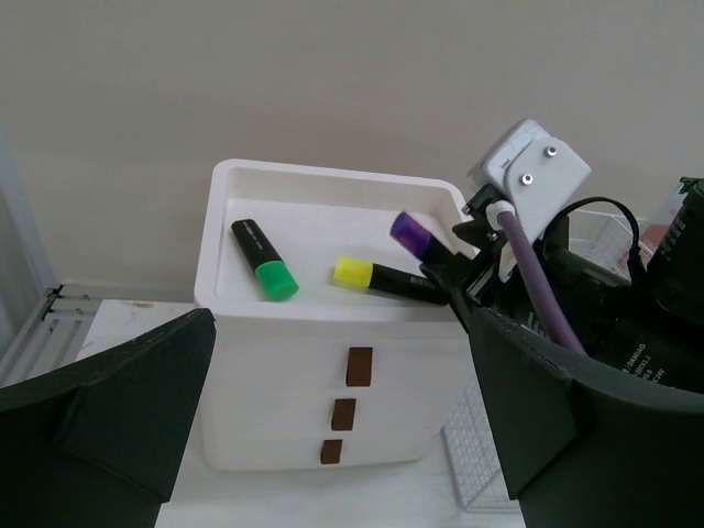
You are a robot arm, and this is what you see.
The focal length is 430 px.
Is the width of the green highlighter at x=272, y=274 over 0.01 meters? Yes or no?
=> yes
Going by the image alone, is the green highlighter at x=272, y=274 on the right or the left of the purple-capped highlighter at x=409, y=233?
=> left
